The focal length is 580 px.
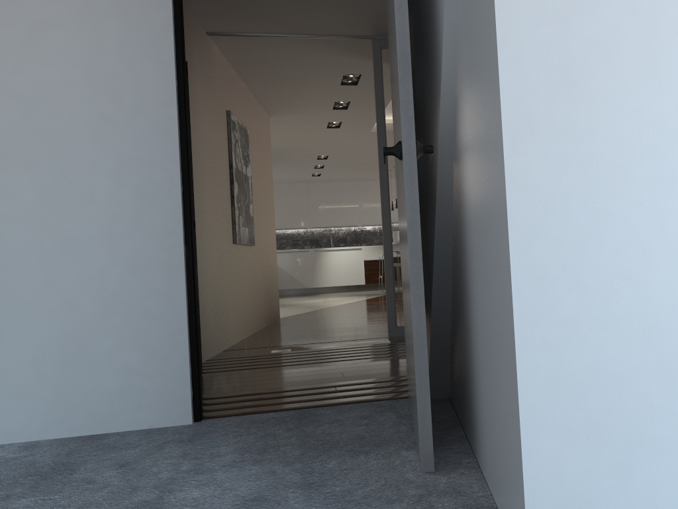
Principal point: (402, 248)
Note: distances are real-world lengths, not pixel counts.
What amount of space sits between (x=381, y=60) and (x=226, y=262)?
212cm

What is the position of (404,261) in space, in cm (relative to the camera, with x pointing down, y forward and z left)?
(5, 215, 0)

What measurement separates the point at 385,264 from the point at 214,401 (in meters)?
2.25

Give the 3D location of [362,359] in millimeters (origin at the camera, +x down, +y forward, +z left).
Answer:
(719, 3784, 264)

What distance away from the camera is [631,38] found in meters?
1.15

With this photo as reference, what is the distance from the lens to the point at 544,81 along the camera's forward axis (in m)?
1.14

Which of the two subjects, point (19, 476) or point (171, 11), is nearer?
point (19, 476)

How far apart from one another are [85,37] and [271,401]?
1748 mm

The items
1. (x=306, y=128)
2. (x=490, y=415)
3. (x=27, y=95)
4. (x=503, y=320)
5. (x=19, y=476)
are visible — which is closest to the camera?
(x=503, y=320)

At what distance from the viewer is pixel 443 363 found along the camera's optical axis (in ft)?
8.19

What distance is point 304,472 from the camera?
177 cm

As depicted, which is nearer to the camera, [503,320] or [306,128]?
[503,320]

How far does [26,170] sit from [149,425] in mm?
1128

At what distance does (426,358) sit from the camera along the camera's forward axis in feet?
5.61

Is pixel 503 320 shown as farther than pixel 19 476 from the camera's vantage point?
No

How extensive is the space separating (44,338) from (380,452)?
1.43m

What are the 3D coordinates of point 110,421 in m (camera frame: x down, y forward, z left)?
(0.69, 2.34, 1.17)

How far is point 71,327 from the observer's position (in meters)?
2.32

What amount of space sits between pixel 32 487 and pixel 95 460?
0.79 feet

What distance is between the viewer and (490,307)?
1.39 meters

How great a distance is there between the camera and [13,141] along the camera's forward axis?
230cm

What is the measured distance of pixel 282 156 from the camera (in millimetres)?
9812

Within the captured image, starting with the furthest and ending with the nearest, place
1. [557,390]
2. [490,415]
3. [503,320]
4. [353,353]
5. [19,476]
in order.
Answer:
[353,353], [19,476], [490,415], [503,320], [557,390]
